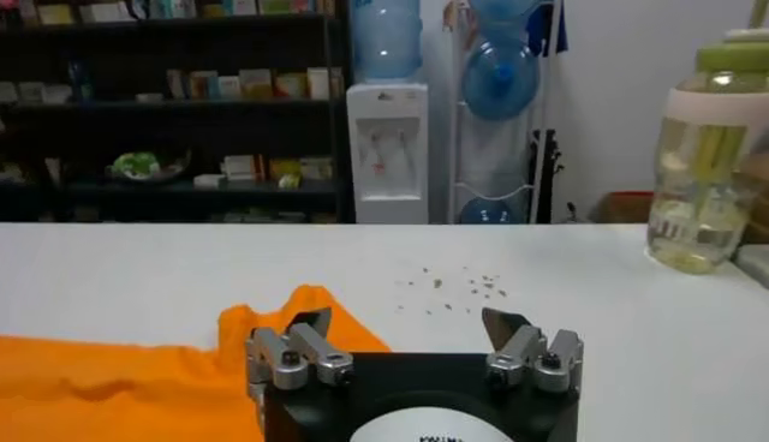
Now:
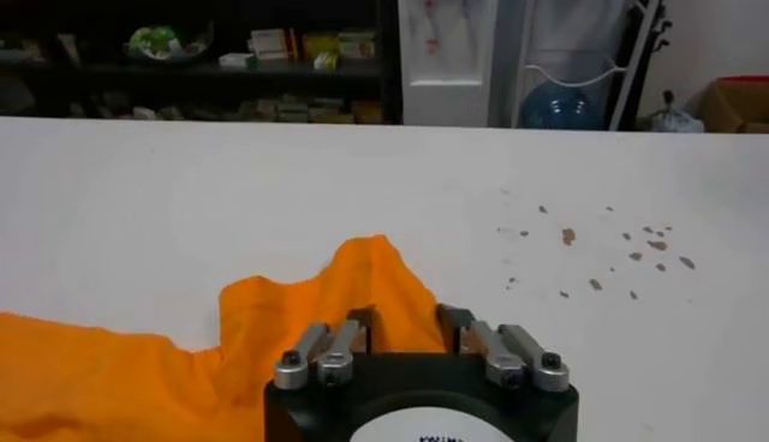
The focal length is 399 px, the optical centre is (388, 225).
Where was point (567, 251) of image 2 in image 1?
[436, 290]
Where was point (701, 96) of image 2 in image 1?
[598, 207]
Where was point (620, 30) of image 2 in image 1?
[527, 158]
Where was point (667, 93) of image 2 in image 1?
[569, 204]
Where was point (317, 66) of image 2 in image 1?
[282, 185]
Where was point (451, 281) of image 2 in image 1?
[363, 309]
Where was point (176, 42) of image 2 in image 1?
[156, 165]
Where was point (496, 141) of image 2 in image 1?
[403, 231]
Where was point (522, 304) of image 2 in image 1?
[404, 318]
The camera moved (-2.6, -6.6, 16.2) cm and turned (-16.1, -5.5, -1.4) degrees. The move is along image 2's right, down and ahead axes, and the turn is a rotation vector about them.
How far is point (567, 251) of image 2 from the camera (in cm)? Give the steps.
In image 1: (436, 290)
Lens distortion: small
Without the rotation = (436, 290) rotated by (16.1, 5.5, 1.4) degrees = (475, 179)
Parallax in x = 475 - 567 = -92 px
Pixels from centre = 475 - 388 = 87 px
Depth = (focal length * move right - pixels from centre * move ahead) / parallax = (399 * (-2.6) - 87 * 16.2) / (-92) = (-1037.4 - 1409.4) / (-92) = -2446.8 / (-92) = 26.6 cm
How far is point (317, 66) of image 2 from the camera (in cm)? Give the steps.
In image 1: (282, 185)
Lens distortion: small
Without the rotation = (282, 185) rotated by (16.1, 5.5, 1.4) degrees = (319, 65)
Parallax in x = 319 - 317 = 2 px, too small to triangulate
Estimated depth ≈ 146.3 cm
